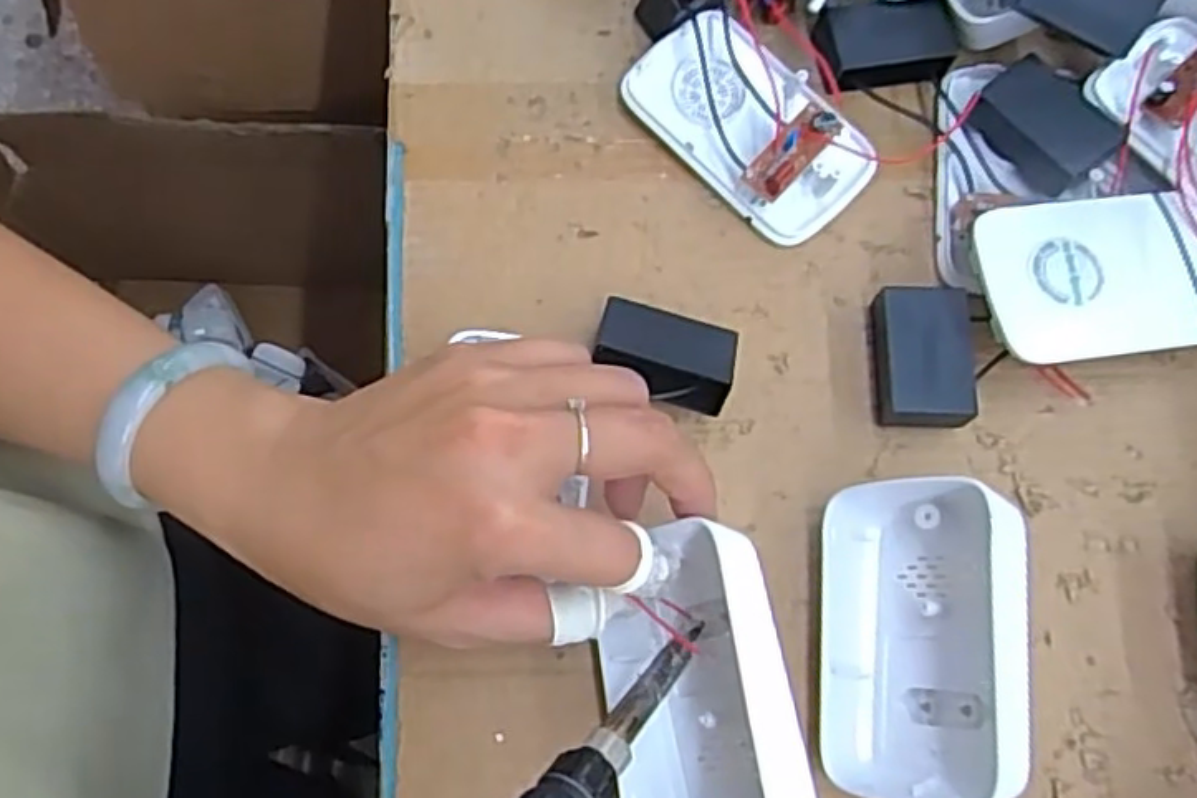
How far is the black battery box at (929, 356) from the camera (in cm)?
34.8
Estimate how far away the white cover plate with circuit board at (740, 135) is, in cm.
37.6
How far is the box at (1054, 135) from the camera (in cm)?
37.2
